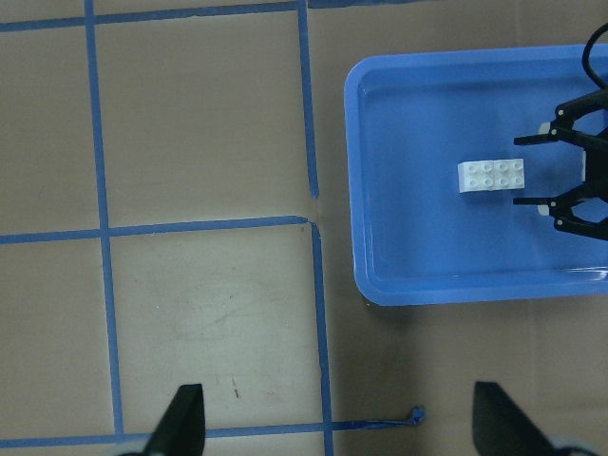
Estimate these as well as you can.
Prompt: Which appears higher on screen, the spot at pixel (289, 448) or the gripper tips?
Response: the gripper tips

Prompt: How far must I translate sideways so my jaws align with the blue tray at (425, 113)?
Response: right by 121 mm

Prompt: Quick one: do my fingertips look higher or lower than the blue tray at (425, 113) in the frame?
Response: lower

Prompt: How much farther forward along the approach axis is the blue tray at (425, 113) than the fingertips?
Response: ~351 mm

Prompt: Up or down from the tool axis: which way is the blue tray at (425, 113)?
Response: up

